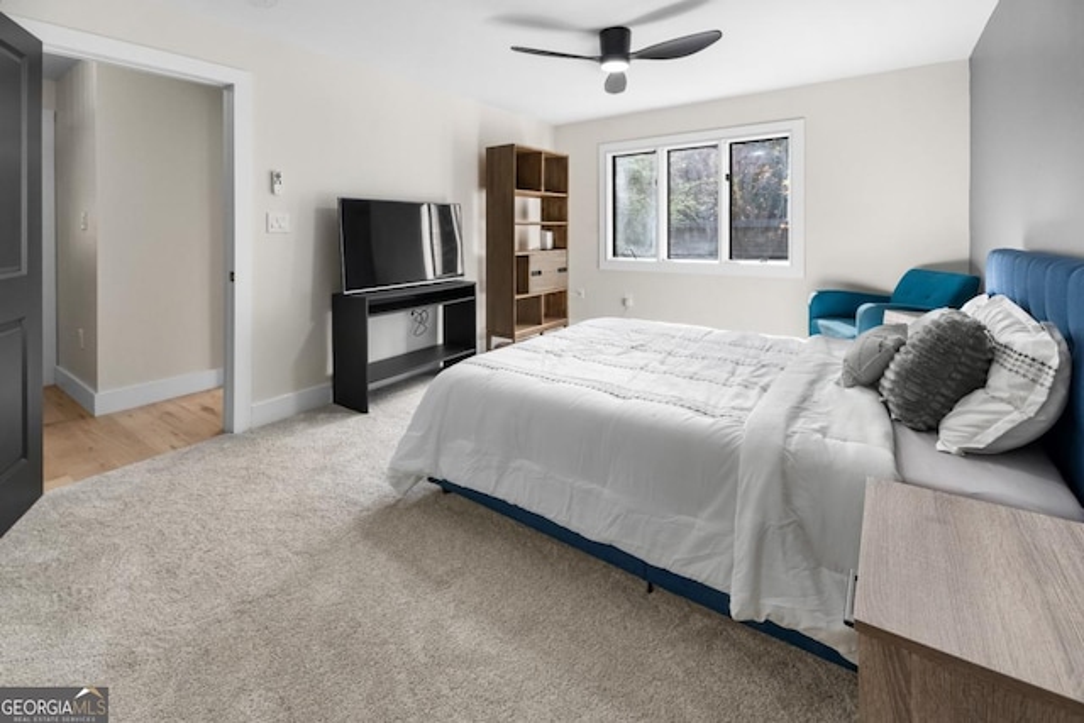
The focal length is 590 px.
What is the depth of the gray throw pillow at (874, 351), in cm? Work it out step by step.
Edges: (892, 323), (848, 388)
True span ~ 27.2 cm
Span in pixels = sqrt((892 - 848)**2 + (388 - 323)**2) = 78 px
Depth = focal length * true span / span in pixels = 590 * 27.2 / 78 = 205.7 cm
